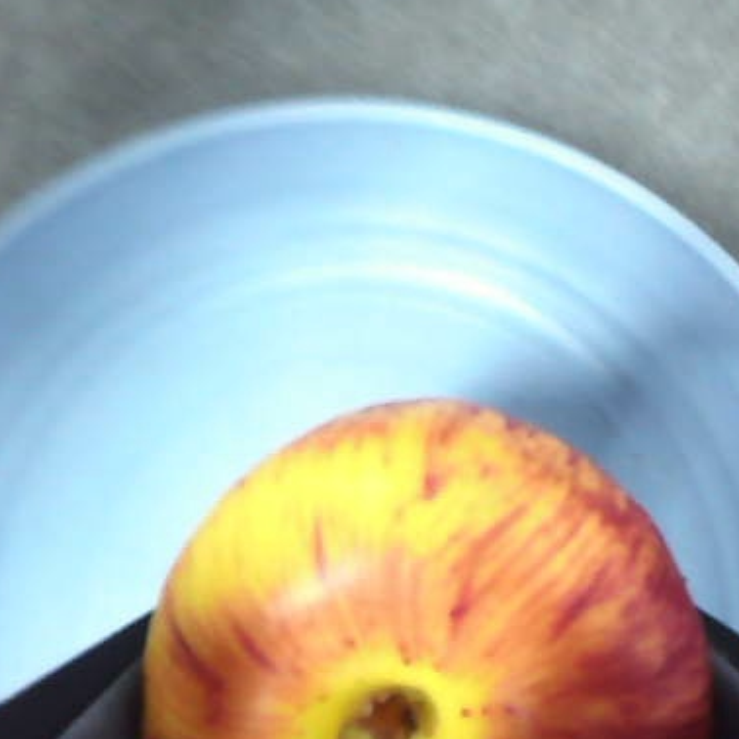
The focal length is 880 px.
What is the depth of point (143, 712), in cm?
10.1
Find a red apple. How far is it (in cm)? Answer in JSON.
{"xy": [427, 630], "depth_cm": 8.7}
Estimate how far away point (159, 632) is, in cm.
9.9
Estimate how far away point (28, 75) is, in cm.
20.4
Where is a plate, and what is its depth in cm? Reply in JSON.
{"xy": [257, 272], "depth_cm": 19.2}
